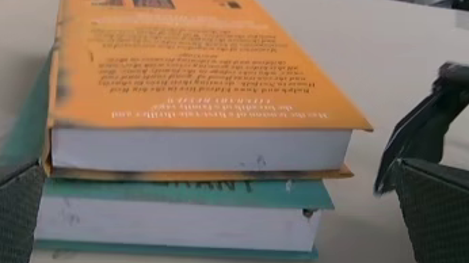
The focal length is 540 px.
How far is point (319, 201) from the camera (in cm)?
25.1
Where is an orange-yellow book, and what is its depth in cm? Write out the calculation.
Position in the image: (174, 79)
Opposite edges: (50, 80), (337, 88)
Size in pixels = √((337 - 50)² + (88 - 80)²) = 287 px
True size ≈ 15.4 cm
Distance = focal length × true size / size in pixels = 540 × 15.4 / 287 = 29.0 cm
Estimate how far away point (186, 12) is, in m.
0.39
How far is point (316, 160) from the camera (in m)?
0.27
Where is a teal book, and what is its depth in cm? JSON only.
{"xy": [267, 220], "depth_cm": 25.1}
